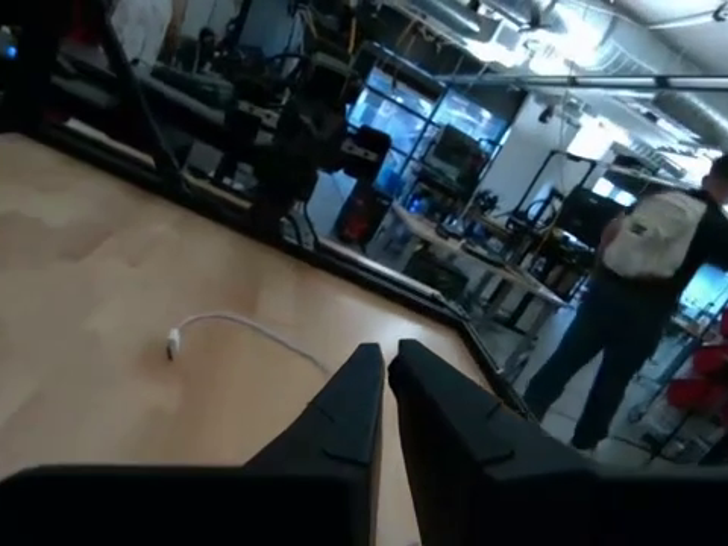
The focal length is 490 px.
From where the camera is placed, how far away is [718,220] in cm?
244.3

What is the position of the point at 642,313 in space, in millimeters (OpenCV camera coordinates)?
(1397, 203, 2543)

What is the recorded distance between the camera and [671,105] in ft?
14.73

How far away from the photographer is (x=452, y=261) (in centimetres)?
333.6

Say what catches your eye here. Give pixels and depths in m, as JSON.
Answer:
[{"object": "backpack", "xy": [652, 235], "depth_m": 2.474}]

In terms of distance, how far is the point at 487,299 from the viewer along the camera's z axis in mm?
3848

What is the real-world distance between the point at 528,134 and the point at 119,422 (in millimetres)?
5089

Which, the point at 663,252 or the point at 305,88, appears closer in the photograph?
the point at 305,88

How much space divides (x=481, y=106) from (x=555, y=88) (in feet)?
2.25

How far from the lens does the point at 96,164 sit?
66.7 cm

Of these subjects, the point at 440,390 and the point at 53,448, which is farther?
the point at 53,448

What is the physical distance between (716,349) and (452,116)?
303.4cm

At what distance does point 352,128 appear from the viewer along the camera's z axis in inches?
23.02

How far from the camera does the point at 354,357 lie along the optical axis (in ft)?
0.31

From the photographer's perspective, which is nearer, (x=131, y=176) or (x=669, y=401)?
(x=131, y=176)

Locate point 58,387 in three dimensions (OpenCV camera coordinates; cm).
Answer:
(-19.5, 7.3, 30.1)

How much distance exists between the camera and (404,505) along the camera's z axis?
37.1 cm

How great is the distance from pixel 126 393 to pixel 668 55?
15.862 ft
